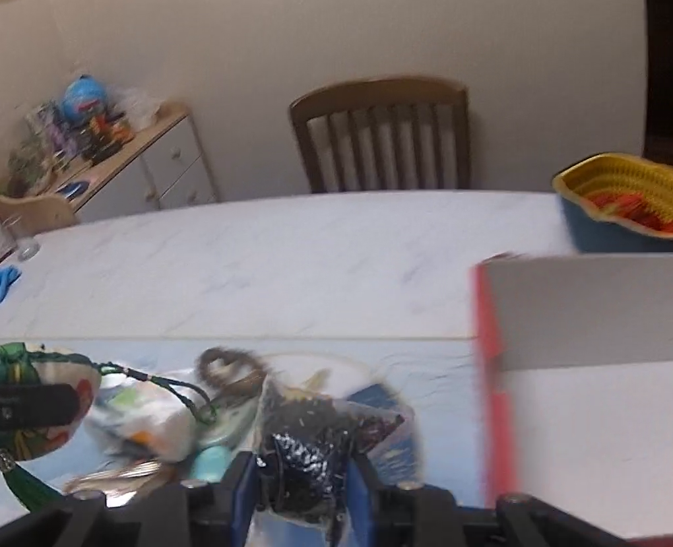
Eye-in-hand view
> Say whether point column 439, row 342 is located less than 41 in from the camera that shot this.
yes
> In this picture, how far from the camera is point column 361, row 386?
16.4 in
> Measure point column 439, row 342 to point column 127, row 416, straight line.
11.0 in
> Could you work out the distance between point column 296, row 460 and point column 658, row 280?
13.2 in
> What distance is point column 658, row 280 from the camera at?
12.9 in
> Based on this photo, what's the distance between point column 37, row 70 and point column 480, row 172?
52.1 in
